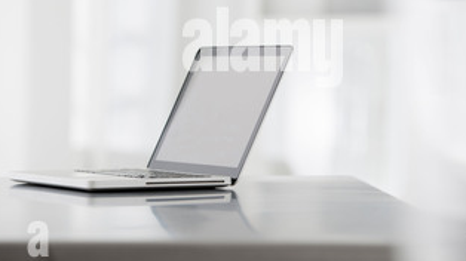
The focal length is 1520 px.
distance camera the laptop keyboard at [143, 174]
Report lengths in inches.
~88.8 in
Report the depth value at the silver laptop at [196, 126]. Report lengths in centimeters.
~232.6 cm
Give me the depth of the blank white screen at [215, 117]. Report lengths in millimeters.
~2305 mm
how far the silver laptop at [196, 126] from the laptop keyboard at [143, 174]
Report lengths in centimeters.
~12.5 cm
